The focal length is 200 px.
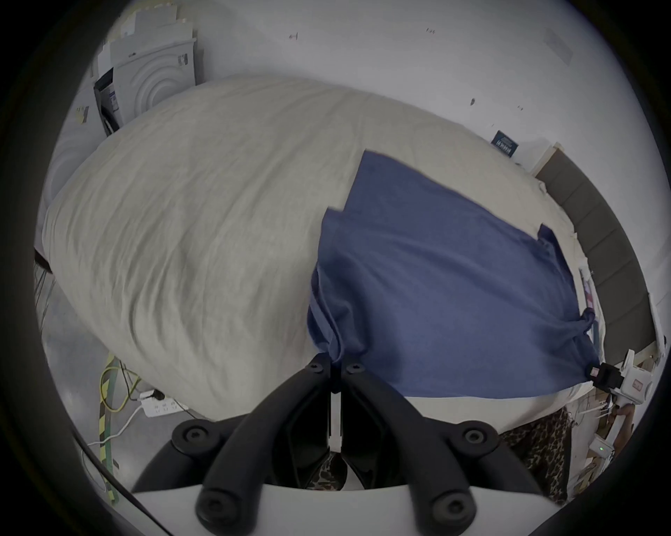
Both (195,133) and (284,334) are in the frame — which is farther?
(195,133)

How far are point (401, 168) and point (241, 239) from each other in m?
0.265

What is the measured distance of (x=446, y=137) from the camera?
18.62 inches

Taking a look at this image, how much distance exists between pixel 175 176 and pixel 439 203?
1.295 feet

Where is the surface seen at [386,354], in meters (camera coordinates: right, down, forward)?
(0.045, 0.076, 0.162)

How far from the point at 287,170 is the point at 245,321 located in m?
0.196

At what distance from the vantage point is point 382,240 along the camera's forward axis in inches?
8.19

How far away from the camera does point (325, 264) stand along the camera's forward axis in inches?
7.18

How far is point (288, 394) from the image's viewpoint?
0.067m

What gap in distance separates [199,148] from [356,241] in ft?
1.022

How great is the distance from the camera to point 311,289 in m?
0.162

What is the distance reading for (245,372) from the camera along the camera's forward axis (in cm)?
12.5

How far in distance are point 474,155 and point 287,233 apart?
64.4 centimetres

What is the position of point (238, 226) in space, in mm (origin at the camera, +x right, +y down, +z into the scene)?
(-100, -43, 184)

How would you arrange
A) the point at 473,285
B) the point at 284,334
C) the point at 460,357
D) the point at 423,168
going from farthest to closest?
the point at 423,168 > the point at 473,285 > the point at 460,357 > the point at 284,334

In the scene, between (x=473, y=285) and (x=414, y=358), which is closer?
(x=414, y=358)

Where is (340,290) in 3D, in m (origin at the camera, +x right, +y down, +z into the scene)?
(0.004, 0.019, 0.175)

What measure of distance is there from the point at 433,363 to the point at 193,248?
0.867 feet

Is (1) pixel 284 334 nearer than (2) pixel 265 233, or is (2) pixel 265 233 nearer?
(1) pixel 284 334

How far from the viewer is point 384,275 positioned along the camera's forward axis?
19.0 cm

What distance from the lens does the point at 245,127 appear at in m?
0.288

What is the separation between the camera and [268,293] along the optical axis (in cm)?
15.8

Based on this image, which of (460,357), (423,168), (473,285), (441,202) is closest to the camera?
(460,357)
